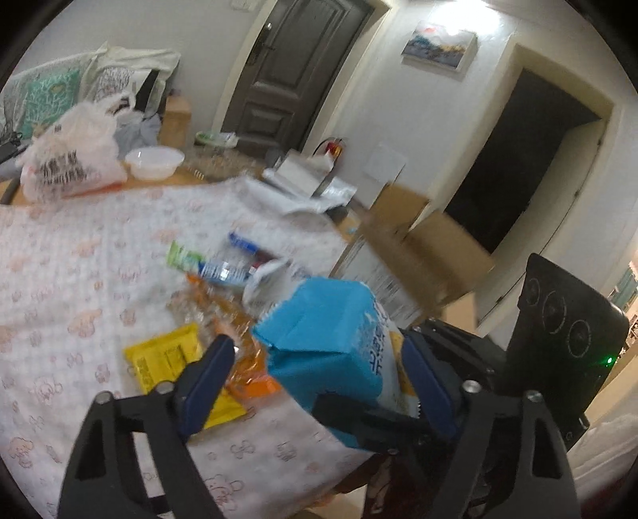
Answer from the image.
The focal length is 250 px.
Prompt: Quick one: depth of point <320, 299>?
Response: approx. 118 mm

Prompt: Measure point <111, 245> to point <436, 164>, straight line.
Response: approx. 1789 mm

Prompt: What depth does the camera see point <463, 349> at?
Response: approx. 155 mm

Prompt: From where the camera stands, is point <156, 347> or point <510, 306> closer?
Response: point <156, 347>

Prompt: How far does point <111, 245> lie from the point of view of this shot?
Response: approx. 253 mm

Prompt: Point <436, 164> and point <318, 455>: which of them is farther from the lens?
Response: point <436, 164>

